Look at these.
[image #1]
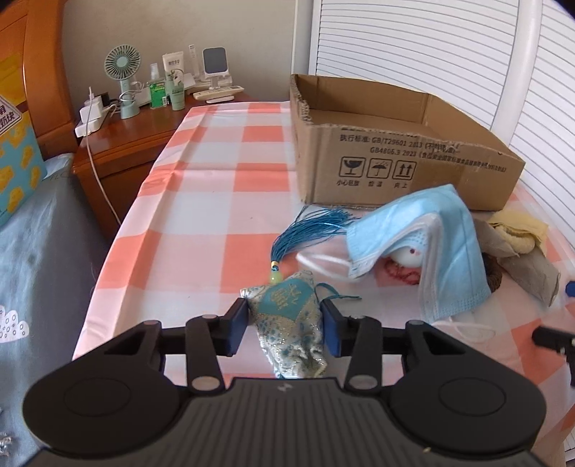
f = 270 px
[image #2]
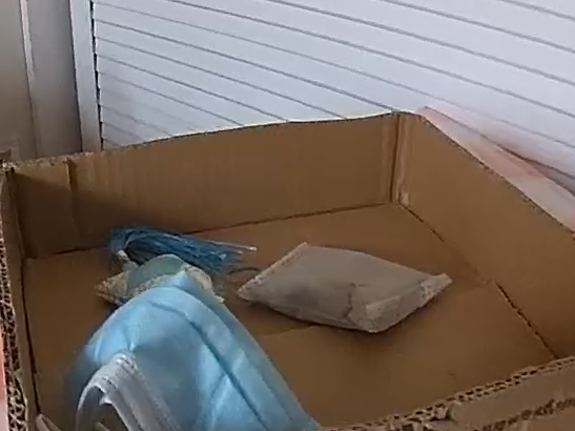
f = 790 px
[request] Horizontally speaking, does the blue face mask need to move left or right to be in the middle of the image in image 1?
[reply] left
